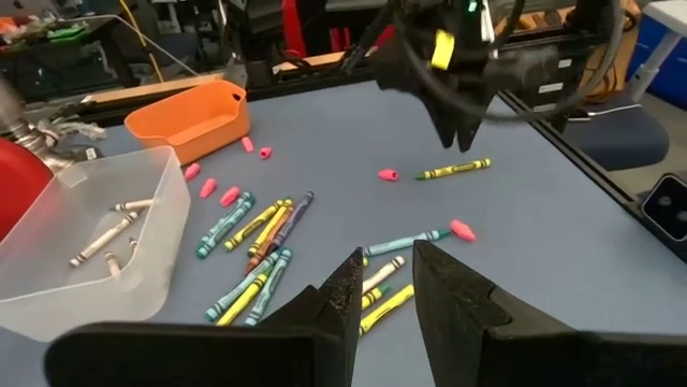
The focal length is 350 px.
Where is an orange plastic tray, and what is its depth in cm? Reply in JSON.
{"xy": [196, 122], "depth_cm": 53.8}
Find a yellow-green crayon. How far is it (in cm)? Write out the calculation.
Pixel: (244, 232)
Opposite edges: (227, 247), (282, 201)
Apparent size = sqrt((282 - 227)^2 + (247 - 201)^2) = 72 px
Actual size ≈ 7.5 cm
Depth = focal length * actual size / apparent size = 350 * 7.5 / 72 = 36.5 cm
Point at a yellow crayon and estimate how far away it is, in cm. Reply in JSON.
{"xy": [394, 299], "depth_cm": 27.5}
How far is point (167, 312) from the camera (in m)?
0.30
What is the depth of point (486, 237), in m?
0.32
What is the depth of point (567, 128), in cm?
99.1
